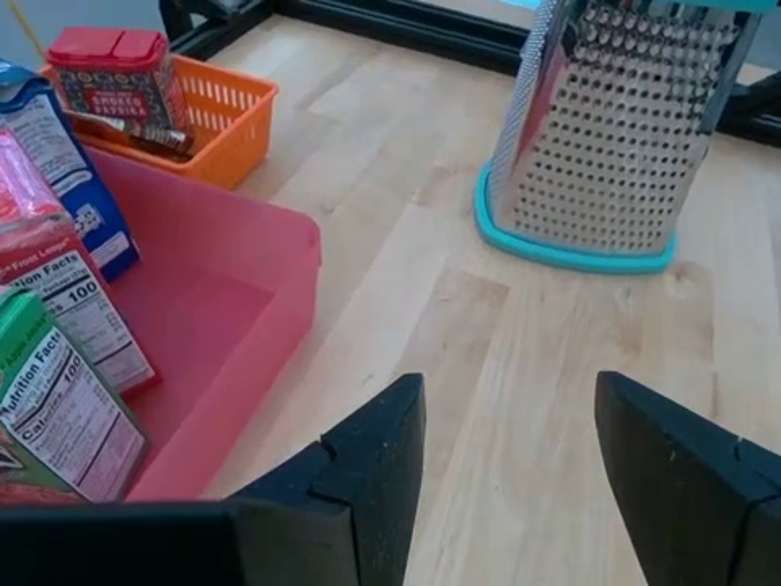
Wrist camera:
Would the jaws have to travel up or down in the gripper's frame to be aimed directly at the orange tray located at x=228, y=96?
Up.

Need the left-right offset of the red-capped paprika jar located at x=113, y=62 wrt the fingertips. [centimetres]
Left by 23.1 centimetres.

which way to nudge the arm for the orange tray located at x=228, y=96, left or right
Left.

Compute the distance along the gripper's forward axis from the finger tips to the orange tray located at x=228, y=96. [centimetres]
32.5 centimetres.

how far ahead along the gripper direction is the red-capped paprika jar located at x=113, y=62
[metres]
0.266 metres.

